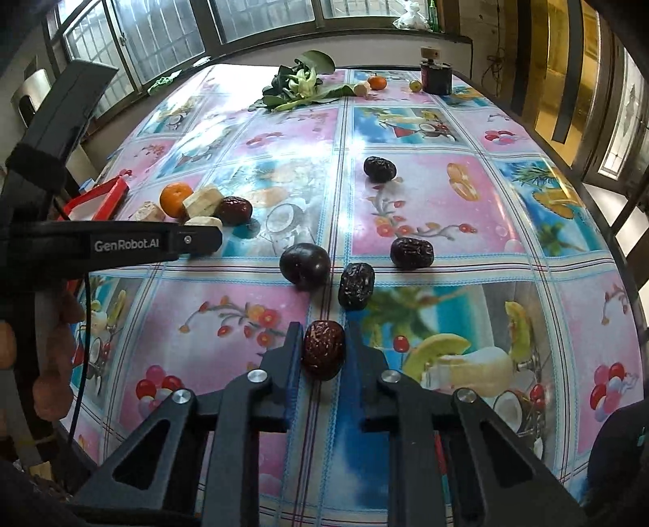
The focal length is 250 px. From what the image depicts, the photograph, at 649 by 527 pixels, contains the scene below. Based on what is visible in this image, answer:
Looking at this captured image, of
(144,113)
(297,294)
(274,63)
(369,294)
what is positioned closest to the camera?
(369,294)

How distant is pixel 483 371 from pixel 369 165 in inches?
6.63

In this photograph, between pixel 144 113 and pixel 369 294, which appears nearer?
pixel 369 294

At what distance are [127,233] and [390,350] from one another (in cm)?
13.1

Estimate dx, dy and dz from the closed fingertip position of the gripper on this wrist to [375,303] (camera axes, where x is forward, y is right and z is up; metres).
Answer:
(0.008, 0.029, 0.016)

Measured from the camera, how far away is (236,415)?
0.197ft

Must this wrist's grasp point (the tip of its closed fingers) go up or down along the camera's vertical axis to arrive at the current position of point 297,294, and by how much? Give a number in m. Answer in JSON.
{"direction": "up", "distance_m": 0.020}

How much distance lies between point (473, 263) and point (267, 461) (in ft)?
0.541

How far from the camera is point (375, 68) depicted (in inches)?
18.81

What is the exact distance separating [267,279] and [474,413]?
0.447ft

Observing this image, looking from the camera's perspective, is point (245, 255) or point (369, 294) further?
point (245, 255)

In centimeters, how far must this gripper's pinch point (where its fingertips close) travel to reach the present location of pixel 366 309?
2.8

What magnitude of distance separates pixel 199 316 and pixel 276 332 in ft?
0.188

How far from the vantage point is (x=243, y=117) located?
1.181ft

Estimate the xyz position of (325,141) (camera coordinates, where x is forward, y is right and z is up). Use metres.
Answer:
(0.251, 0.004, 0.139)

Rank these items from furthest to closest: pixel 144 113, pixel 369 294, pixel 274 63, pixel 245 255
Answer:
1. pixel 144 113
2. pixel 274 63
3. pixel 245 255
4. pixel 369 294

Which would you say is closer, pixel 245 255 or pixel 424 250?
pixel 424 250

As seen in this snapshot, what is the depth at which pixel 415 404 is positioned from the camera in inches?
2.55

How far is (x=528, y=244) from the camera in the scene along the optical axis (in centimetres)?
13.6

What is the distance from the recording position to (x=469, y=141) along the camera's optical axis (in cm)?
21.9

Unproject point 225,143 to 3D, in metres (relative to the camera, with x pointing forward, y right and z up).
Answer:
(0.300, -0.135, 0.173)

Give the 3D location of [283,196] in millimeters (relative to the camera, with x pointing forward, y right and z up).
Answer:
(205, -33, 60)

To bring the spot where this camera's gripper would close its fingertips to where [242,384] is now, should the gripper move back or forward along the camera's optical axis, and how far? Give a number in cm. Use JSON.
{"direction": "back", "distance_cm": 5.5}

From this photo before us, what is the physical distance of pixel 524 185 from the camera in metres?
0.168

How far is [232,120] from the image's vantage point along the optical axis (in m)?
0.364

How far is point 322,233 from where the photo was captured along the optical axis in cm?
17.3

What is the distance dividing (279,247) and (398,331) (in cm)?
9.8
